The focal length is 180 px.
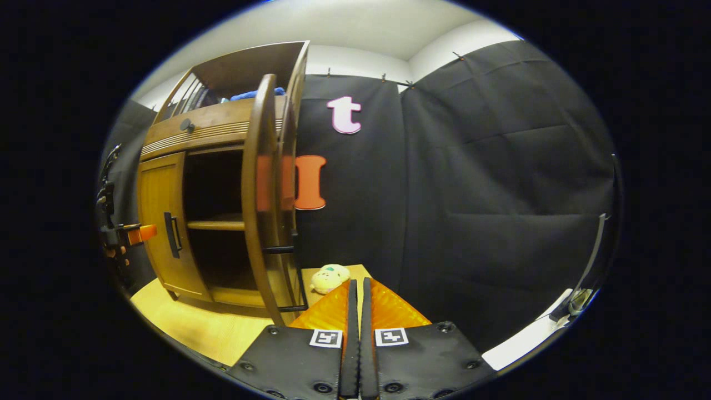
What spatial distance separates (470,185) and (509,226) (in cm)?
30.8

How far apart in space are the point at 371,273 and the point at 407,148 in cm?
95.7

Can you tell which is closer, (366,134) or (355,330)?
(355,330)

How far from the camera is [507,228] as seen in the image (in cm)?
53.5

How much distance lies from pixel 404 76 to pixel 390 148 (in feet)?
3.247

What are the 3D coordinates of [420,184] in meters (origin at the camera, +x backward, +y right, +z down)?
(-1.033, 0.389, -0.139)

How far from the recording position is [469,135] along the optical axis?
2.368ft

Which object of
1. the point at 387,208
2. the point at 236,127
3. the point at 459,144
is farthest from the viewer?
the point at 387,208

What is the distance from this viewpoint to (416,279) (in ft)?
3.205

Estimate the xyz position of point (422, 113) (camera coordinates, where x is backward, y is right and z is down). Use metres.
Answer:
(-1.027, 0.452, -0.709)

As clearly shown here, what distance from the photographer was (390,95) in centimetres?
109.5

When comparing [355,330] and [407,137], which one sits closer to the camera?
[355,330]

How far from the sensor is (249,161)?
0.131m

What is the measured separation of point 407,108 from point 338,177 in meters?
0.825

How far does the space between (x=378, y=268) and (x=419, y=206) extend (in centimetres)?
50.7

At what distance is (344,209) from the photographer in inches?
38.68

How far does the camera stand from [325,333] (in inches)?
2.47

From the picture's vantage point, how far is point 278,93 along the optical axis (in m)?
0.411

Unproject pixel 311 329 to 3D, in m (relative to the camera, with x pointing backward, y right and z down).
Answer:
(-0.070, -0.024, 0.074)

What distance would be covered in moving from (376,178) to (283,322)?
972 mm

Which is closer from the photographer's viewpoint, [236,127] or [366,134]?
[236,127]

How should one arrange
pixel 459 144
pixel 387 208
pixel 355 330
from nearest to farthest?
1. pixel 355 330
2. pixel 459 144
3. pixel 387 208

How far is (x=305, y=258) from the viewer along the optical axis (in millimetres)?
935
